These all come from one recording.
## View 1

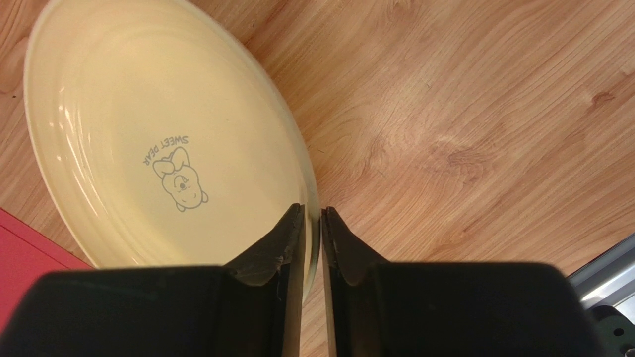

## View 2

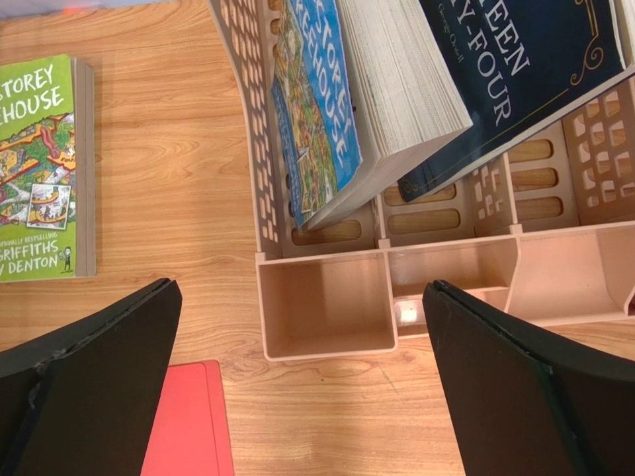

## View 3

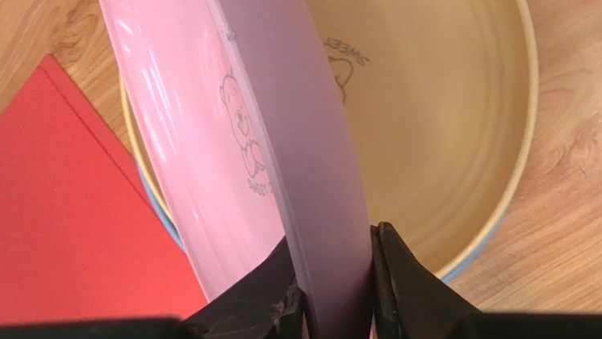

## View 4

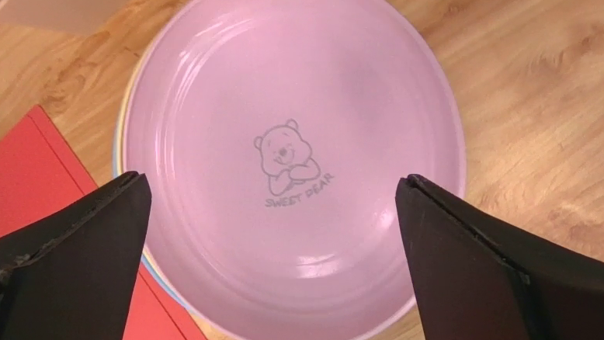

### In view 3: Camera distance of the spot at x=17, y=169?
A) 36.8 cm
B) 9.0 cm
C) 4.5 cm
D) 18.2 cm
A

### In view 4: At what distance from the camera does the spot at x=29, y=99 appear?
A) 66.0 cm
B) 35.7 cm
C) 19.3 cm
B

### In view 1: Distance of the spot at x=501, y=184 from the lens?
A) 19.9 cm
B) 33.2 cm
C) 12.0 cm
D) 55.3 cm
A

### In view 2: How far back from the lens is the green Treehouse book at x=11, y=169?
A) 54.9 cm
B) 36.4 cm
B

